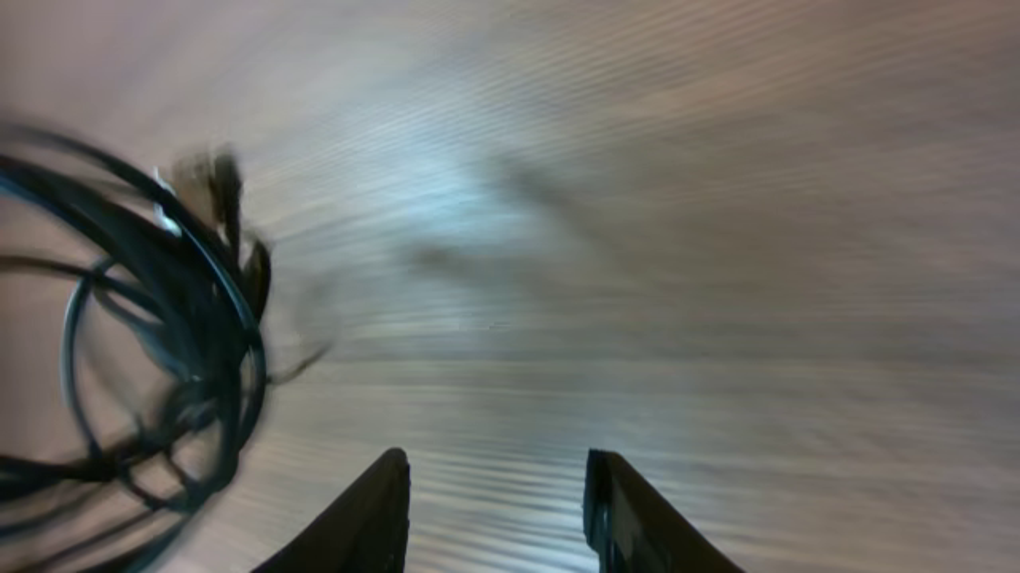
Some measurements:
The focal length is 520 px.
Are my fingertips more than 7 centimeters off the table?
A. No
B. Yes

B

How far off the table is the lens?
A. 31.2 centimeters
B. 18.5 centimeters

B

